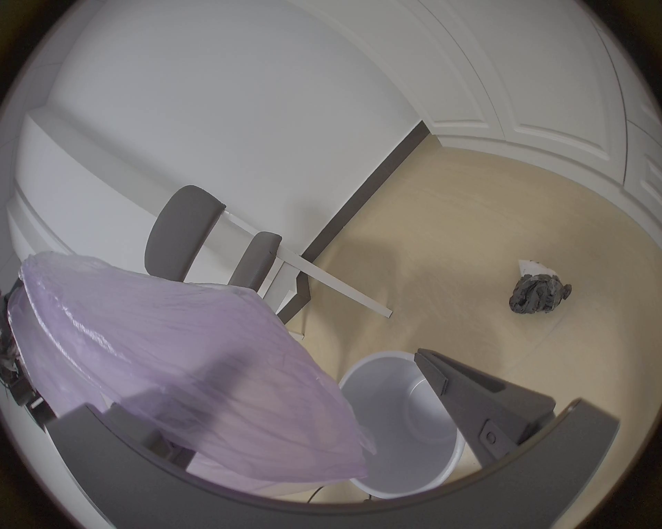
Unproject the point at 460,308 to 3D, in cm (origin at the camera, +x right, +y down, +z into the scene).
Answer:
(33.7, 11.3, 39.6)

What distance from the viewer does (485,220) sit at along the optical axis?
42.5cm

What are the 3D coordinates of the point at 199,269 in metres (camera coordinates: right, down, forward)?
(-0.645, 0.025, 0.758)

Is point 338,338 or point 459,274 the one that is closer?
point 459,274

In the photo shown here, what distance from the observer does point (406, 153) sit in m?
0.896

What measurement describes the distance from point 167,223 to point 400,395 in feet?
2.995

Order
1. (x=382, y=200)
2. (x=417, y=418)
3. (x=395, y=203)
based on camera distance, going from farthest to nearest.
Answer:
(x=382, y=200) > (x=395, y=203) > (x=417, y=418)

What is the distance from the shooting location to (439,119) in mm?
536

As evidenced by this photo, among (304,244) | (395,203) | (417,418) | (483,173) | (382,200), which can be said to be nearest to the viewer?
(417,418)

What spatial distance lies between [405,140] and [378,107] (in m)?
0.242

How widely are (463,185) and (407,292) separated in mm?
460

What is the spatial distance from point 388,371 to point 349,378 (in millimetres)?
81

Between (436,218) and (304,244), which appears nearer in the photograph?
(436,218)

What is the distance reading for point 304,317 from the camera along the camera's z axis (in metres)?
0.934

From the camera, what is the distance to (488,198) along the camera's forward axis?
0.440 metres

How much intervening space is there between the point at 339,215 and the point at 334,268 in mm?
329

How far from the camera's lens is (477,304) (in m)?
0.364

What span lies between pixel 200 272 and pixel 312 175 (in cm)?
75.9

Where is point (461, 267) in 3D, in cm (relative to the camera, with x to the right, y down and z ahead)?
(37.2, 0.7, 44.1)

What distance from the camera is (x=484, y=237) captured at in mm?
414

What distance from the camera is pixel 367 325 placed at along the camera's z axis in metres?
0.606

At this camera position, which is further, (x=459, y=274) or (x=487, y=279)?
(x=459, y=274)

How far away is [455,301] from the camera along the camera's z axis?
41.2 cm
